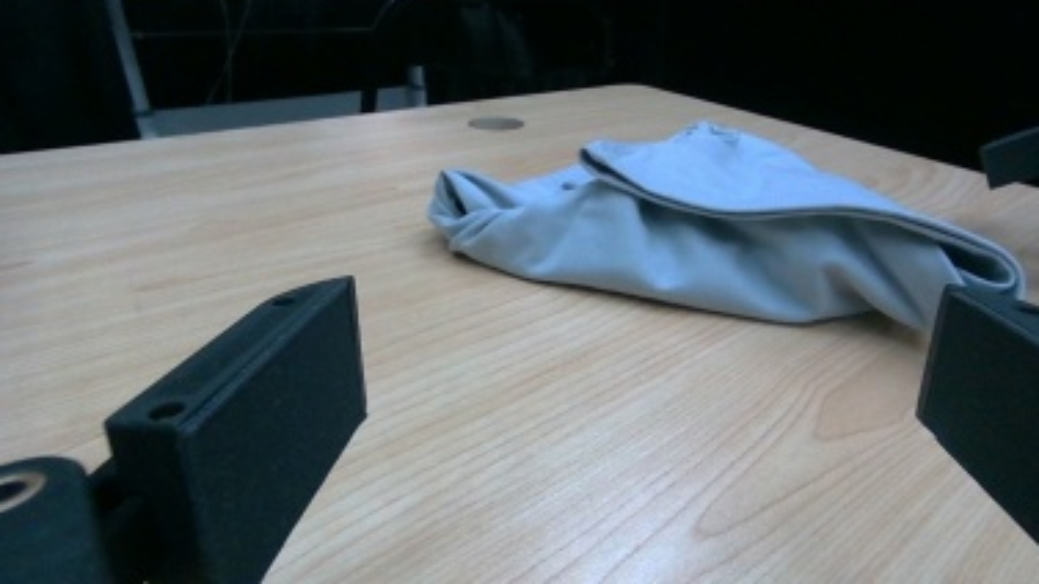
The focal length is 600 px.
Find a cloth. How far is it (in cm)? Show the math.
Position in the image: (693, 219)
Endpoints: (450, 171), (1020, 272)
Span in pixels = √((1020 − 450)² + (272 − 171)²) = 579 px
Real span ≈ 24.2 cm
Distance = focal length × real span ÷ span in pixels = 600 × 24.2 ÷ 579 = 25.1 cm
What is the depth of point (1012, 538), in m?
0.157
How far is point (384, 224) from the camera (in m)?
0.324
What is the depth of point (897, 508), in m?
0.165
